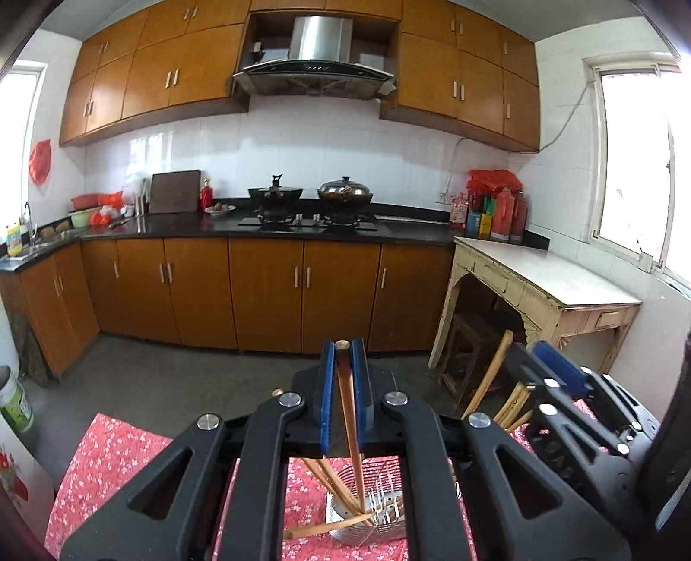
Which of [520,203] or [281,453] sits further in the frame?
[520,203]

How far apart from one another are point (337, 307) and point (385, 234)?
444 mm

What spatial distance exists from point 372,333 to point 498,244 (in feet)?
2.81

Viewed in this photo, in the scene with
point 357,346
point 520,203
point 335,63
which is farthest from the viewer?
point 520,203

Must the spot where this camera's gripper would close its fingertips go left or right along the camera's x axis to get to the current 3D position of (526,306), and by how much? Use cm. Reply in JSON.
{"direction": "right", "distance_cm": 60.5}

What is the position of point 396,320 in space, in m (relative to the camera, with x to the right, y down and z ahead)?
(0.288, 0.221, 1.462)

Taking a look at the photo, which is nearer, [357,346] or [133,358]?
[357,346]

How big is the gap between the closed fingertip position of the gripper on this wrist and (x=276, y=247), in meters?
1.15

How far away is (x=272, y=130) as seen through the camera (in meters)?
1.48

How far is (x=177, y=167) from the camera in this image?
4.817ft

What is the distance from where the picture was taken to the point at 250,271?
124.9cm

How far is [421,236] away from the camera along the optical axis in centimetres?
134.8

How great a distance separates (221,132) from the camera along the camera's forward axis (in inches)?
56.46

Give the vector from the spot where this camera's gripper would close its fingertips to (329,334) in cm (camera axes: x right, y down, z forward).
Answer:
(-8.4, 26.2, 131.9)

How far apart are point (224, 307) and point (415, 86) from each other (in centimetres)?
159.6

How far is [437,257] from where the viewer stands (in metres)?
1.33

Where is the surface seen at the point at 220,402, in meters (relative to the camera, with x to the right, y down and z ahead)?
(-0.600, 0.588, 1.089)

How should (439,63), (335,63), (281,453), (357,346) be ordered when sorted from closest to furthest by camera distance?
(281,453) → (357,346) → (335,63) → (439,63)

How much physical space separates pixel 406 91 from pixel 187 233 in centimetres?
136.5

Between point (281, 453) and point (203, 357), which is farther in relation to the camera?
point (203, 357)

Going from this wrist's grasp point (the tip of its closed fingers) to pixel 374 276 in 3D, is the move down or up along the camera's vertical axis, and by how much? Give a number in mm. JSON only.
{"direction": "up", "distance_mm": 55}

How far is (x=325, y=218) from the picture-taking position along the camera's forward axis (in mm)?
1460

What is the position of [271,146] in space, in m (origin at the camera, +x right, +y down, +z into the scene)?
(-0.475, -0.867, 1.522)

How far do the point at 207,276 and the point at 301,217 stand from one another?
581 millimetres

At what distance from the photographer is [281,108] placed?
1434mm

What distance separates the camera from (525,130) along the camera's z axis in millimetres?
1276

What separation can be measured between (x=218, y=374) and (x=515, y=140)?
2.30 metres
